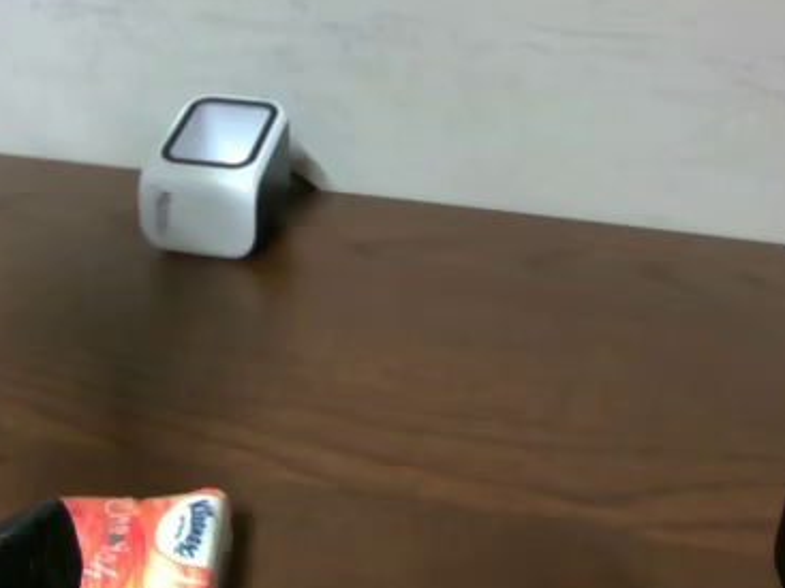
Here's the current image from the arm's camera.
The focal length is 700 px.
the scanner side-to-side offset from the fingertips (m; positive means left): +0.148
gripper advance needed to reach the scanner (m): 0.423
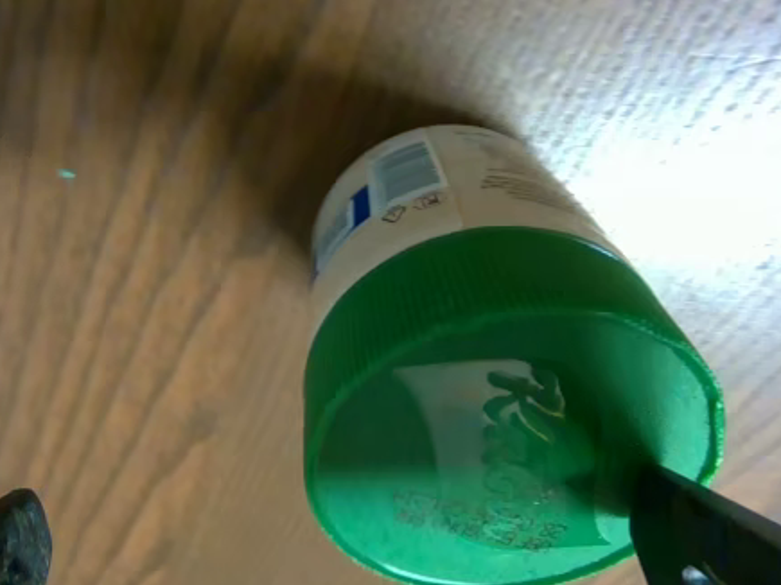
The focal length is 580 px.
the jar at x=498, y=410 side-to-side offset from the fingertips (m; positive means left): -0.026
